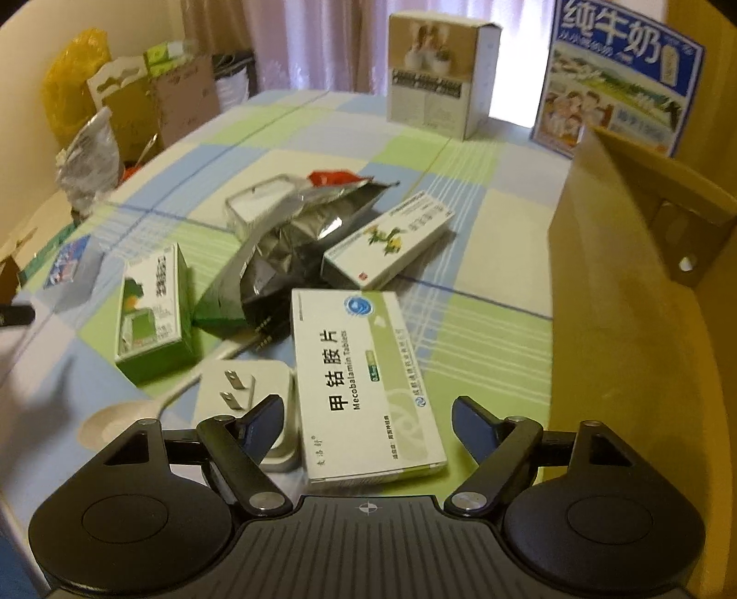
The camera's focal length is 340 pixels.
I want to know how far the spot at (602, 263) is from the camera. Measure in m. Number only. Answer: 0.159
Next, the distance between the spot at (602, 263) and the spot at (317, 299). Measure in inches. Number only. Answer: 6.8
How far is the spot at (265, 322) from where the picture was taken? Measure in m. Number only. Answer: 0.233
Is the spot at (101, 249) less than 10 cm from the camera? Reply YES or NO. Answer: NO
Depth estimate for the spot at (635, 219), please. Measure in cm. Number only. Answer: 12.2
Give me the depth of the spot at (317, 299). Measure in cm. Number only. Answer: 21.4
